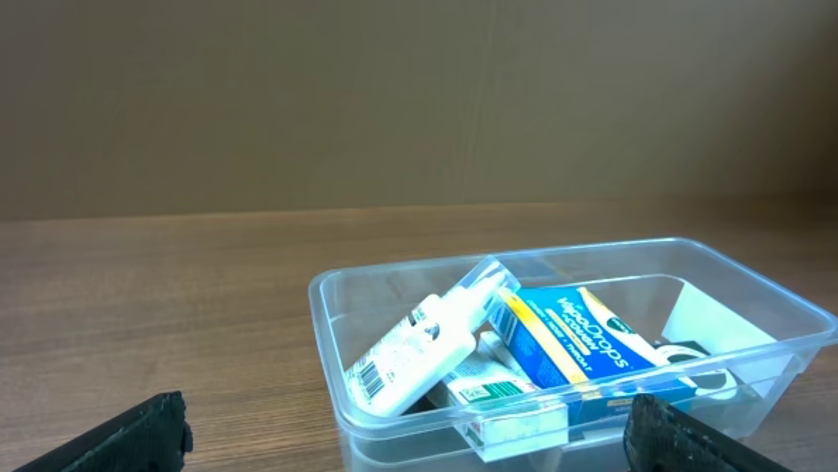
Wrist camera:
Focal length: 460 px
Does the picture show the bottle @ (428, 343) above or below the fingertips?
Above

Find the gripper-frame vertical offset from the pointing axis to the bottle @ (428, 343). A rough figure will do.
Down by 0.09 m

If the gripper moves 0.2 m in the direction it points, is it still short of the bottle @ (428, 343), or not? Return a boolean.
False

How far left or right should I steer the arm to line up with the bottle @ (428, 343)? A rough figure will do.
Right by 0.01 m

